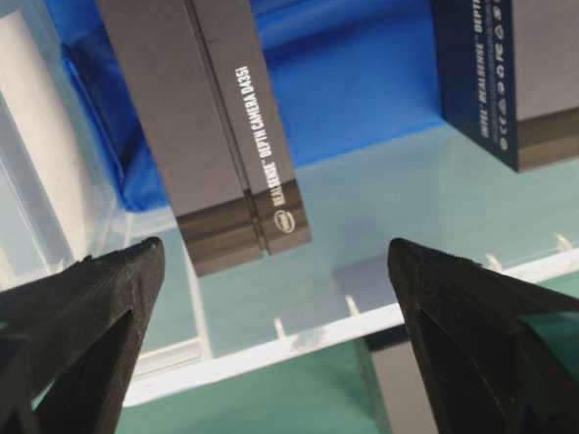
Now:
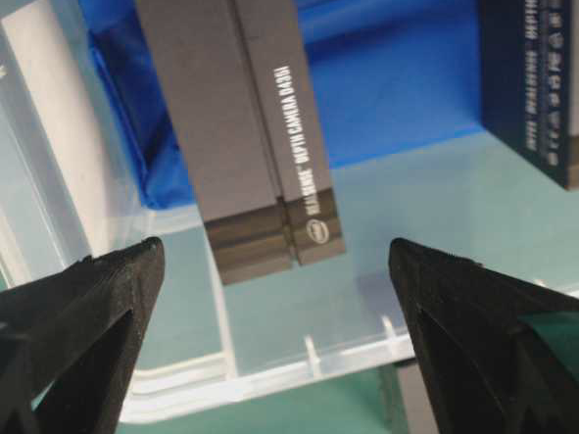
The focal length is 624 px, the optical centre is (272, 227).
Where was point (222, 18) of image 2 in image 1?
[183, 24]
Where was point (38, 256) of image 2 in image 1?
[19, 251]
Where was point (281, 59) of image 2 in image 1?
[241, 59]
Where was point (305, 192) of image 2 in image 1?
[270, 184]
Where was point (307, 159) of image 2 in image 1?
[270, 152]
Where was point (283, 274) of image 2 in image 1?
[256, 265]
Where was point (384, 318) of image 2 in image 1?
[348, 298]
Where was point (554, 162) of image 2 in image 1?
[504, 146]
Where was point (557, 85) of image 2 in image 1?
[502, 74]
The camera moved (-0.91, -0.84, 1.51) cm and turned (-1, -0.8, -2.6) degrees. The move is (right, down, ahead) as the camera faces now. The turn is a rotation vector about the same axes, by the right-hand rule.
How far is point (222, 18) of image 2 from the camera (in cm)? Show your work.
In image 1: (183, 24)
Lens distortion: small
With the camera's turn undone = (183, 24) rotated by (1, 0.8, 2.6) degrees = (201, 9)
Parallax in x = 201 - 222 = -21 px
Pixels from centre = 201 - 272 = -71 px
Depth = (focal length * move right - pixels from centre * move ahead) / parallax = (624 * (-0.91) - (-71) * 1.51) / (-21) = (-567.84 - (-107.21)) / (-21) = -460.63 / (-21) = 21.9 cm
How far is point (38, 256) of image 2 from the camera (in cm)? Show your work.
In image 1: (19, 251)
Lens distortion: small
With the camera's turn undone = (19, 251) rotated by (1, 0.8, 2.6) degrees = (29, 229)
Parallax in y = 229 - 256 = -27 px
Pixels from centre = 229 - 227 = 2 px
Depth = (focal length * move down - pixels from centre * move ahead) / parallax = (624 * (-0.84) - 2 * 1.51) / (-27) = (-524.16 - 3.02) / (-27) = -527.18 / (-27) = 19.5 cm
